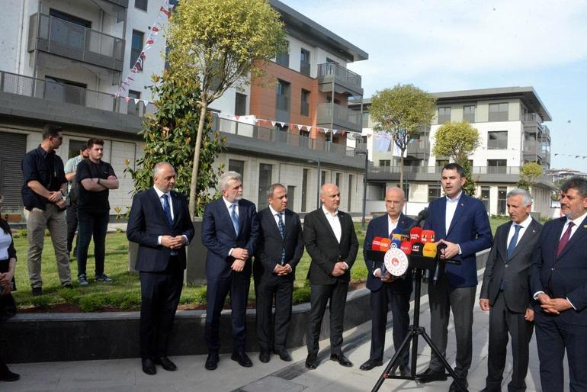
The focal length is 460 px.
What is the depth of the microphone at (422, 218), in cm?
350.0
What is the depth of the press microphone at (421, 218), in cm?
350.0
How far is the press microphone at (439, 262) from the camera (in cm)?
358.0
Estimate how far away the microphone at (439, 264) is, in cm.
358.0
